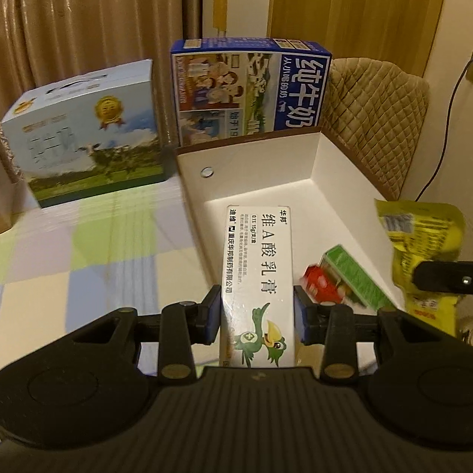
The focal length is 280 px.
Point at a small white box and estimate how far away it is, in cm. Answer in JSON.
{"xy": [256, 328], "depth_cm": 13.0}
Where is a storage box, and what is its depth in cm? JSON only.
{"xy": [81, 136], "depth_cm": 36.7}
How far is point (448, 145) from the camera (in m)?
0.648
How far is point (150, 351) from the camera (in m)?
0.293
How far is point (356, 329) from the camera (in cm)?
8.2
